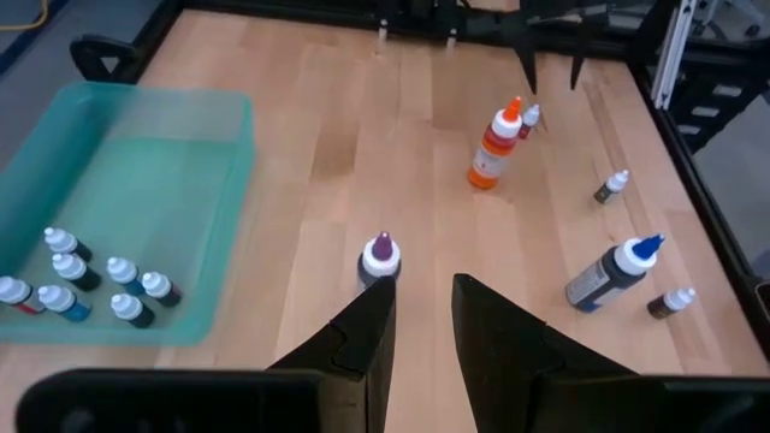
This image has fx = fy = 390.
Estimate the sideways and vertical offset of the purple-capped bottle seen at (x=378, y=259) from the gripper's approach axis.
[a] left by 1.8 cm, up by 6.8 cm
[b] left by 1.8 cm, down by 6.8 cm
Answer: [b]
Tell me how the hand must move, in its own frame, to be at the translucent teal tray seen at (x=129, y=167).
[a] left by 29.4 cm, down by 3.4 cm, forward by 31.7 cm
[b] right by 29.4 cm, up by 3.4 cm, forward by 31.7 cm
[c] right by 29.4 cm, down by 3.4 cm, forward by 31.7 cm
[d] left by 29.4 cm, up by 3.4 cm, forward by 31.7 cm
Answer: [a]
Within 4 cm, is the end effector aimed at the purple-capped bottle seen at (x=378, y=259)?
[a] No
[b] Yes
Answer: [a]
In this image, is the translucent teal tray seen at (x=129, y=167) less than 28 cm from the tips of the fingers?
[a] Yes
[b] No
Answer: [b]
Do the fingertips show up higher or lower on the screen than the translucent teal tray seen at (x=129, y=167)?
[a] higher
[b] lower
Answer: [b]
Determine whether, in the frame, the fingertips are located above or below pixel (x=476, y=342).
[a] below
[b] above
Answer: [b]
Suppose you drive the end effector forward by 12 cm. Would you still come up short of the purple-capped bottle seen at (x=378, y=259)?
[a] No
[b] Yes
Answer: [b]
